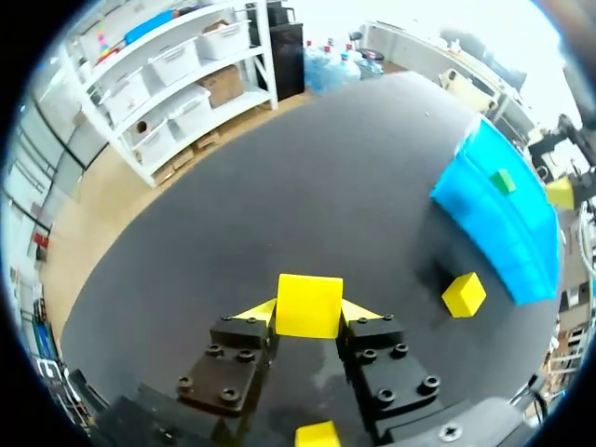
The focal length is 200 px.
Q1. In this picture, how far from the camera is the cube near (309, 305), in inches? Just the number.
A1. 3.8

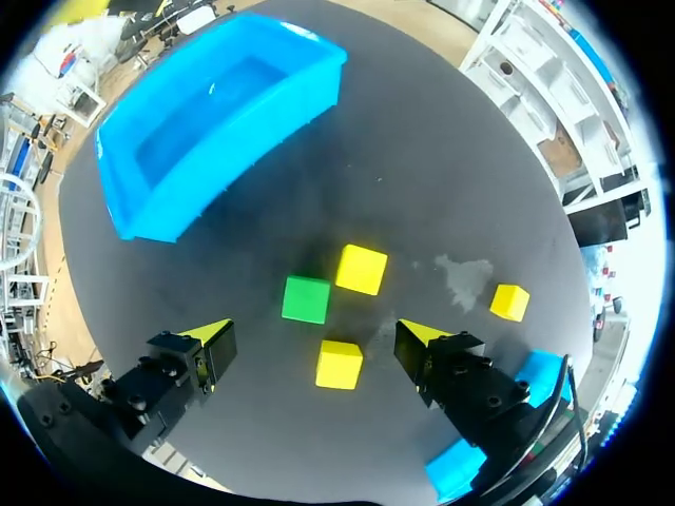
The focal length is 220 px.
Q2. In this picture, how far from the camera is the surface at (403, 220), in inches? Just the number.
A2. 7.1

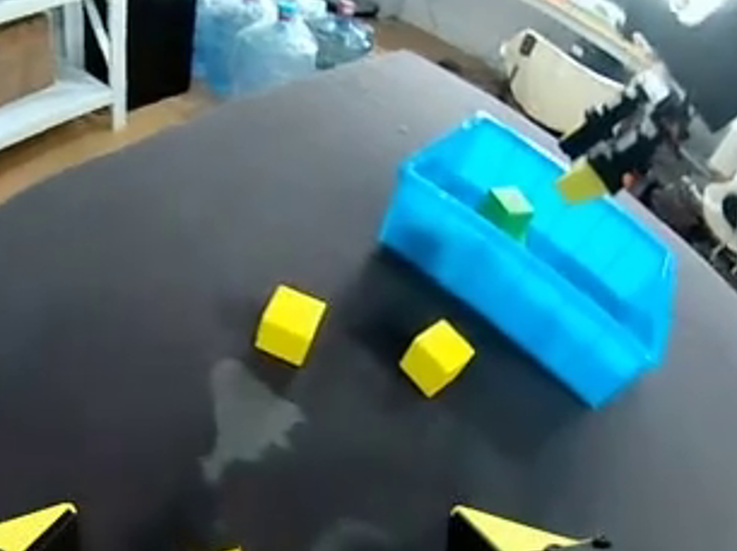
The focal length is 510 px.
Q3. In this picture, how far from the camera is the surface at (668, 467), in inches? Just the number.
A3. 13.6

